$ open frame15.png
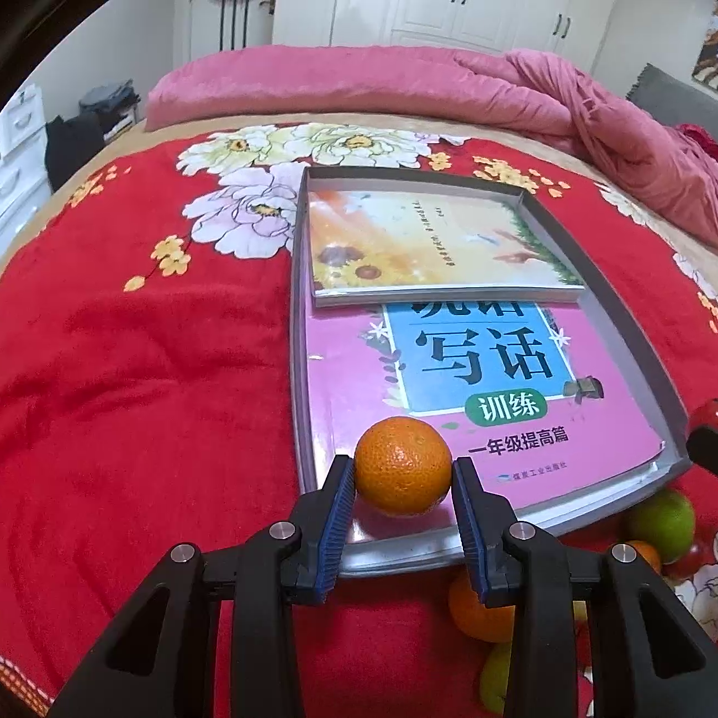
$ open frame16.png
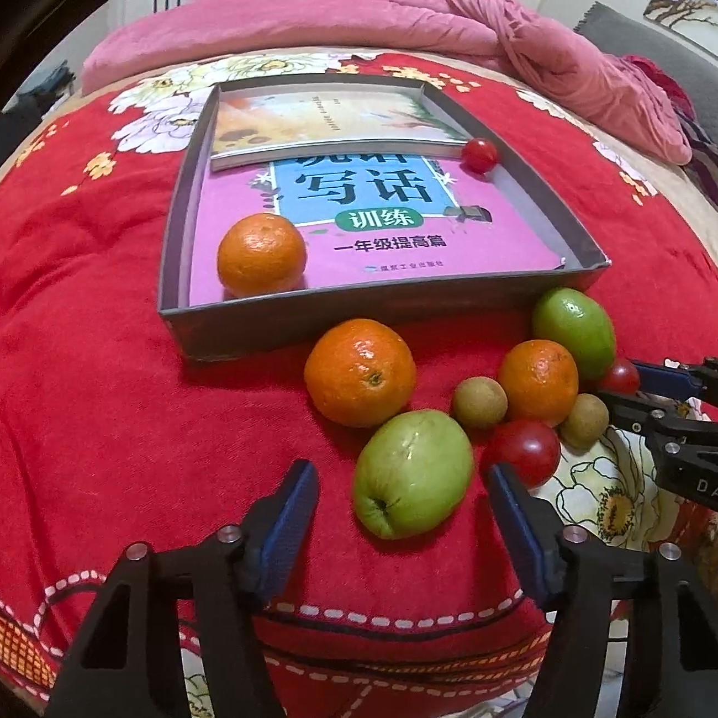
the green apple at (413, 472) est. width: 48 mm.
